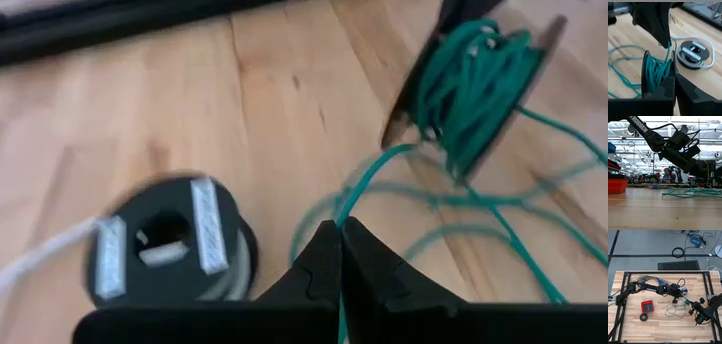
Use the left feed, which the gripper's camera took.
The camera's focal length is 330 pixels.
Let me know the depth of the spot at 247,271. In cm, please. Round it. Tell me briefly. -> Depth: 15 centimetres.
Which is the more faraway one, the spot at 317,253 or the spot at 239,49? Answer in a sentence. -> The spot at 239,49, it's more distant.
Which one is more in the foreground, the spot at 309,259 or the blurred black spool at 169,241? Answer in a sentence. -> The spot at 309,259 sits closer.
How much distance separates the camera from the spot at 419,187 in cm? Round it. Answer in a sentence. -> Its depth is about 18 centimetres.
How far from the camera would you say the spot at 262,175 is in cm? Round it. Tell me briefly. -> Somewhere near 20 centimetres.
